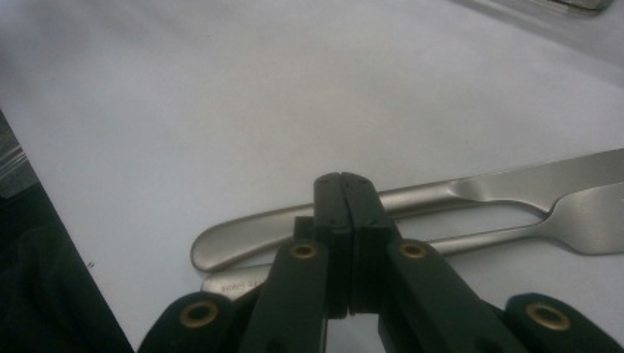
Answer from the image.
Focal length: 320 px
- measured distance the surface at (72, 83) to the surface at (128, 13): 66 millimetres.
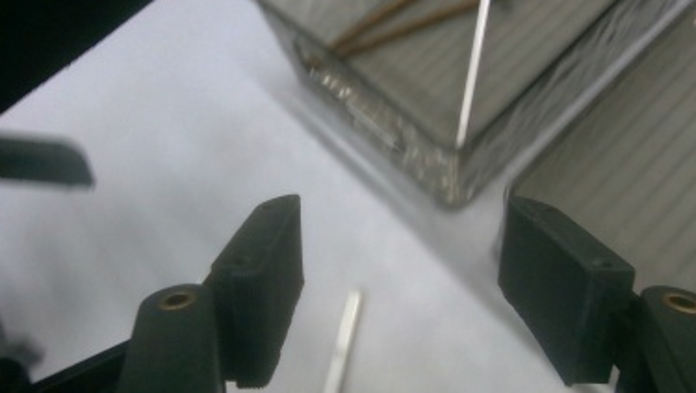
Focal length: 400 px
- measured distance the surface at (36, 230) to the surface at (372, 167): 236 millimetres.
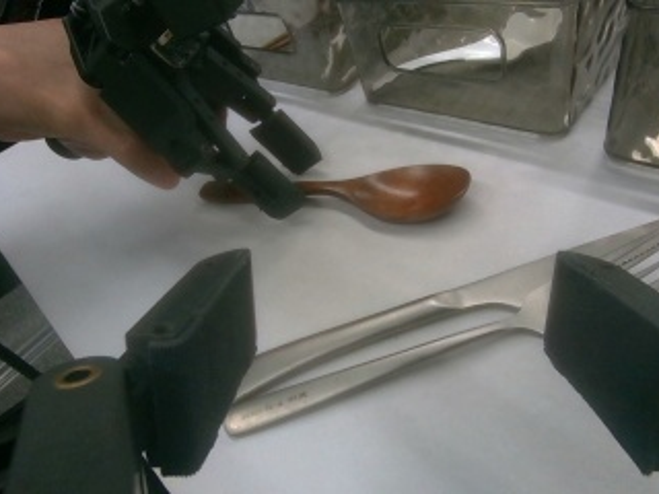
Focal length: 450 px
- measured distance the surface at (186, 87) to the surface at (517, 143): 182 millimetres.
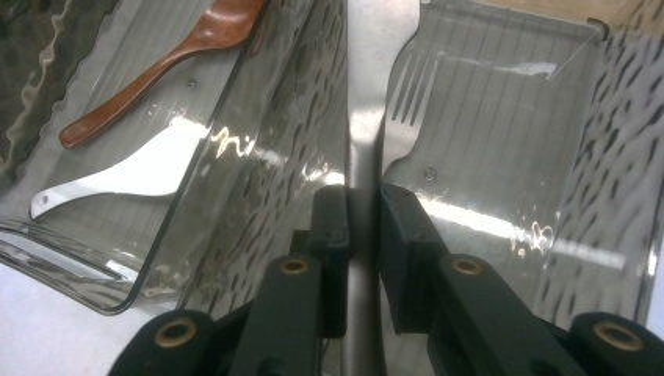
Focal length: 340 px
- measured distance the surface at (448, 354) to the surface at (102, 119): 261 millimetres.
